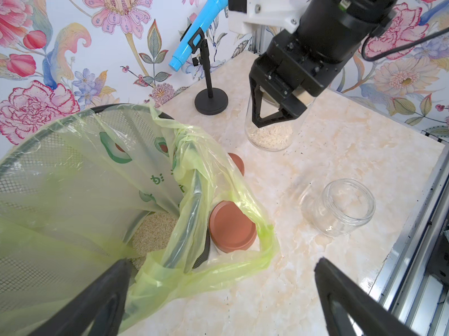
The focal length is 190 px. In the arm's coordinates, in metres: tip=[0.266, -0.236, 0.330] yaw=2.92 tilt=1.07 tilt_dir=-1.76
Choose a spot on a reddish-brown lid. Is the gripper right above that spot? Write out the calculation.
Reddish-brown lid: pixel (232, 230)
Spot straight below the gripper: (235, 293)
Offset right in the image: about 0.001 m
Offset up in the image: about 0.078 m
Image right, in the arm's axes = (cos(yaw), sin(yaw)) = (cos(2.92), sin(2.92)) = (-0.976, 0.220)
Image up, in the arm's axes = (-sin(yaw), cos(yaw)) = (-0.220, -0.976)
Move = offset right * image right + offset up * image up = 0.001 * (-0.976, 0.220) + 0.078 * (-0.220, -0.976) = (-0.018, -0.076) m
Target = tip + move = (0.266, -0.236) + (-0.018, -0.076) = (0.248, -0.312) m
Length of the move = sqrt((-0.018)^2 + (-0.076)^2) = 0.078 m
Lined up (within 0.02 m)? 0.078 >= 0.02, so no
